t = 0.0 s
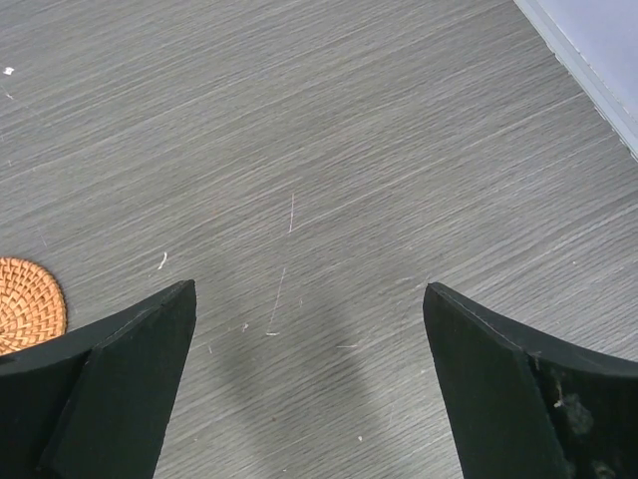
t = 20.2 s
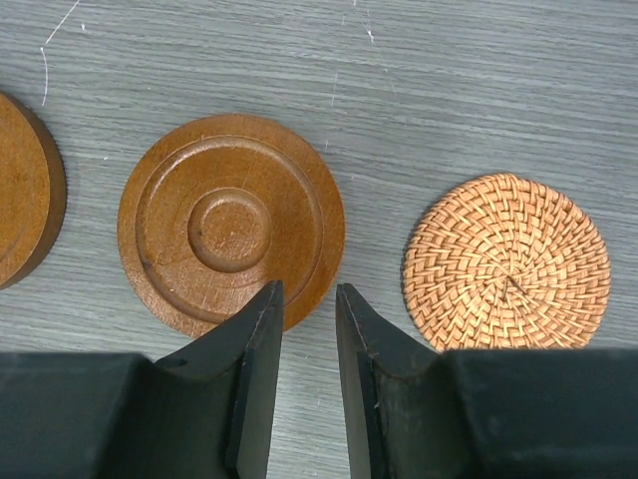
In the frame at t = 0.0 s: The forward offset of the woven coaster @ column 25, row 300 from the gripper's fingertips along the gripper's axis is 5 centimetres.
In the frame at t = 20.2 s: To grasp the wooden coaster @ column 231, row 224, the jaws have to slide left.
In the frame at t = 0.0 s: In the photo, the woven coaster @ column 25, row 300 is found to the left of the gripper.
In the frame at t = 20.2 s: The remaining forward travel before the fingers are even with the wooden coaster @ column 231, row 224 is 5 centimetres.
